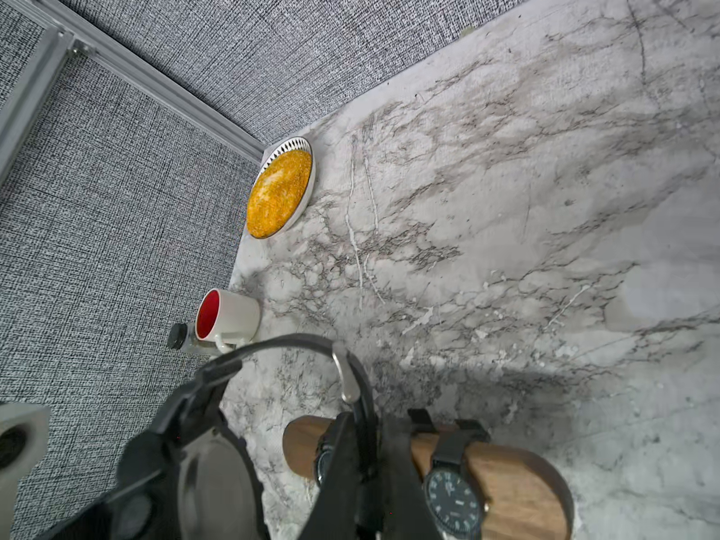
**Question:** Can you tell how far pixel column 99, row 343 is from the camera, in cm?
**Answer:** 60.2cm

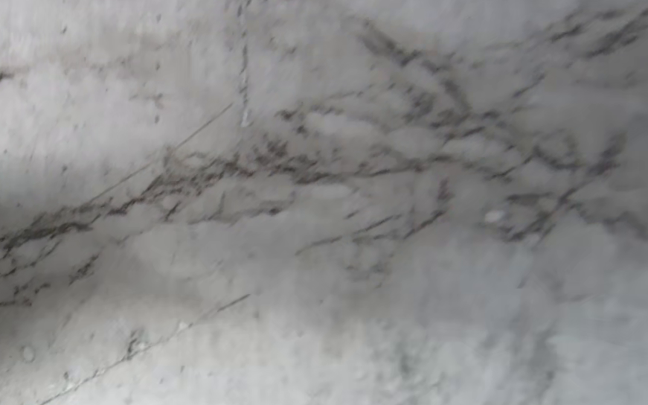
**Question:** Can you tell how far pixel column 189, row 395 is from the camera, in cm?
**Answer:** 15.1cm

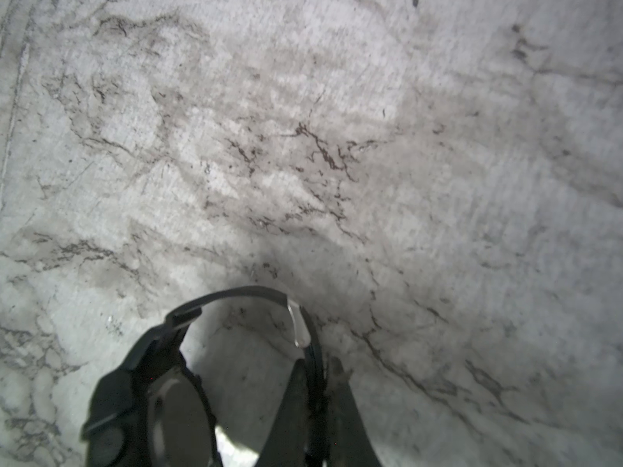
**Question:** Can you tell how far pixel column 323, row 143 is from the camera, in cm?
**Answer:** 10.8cm

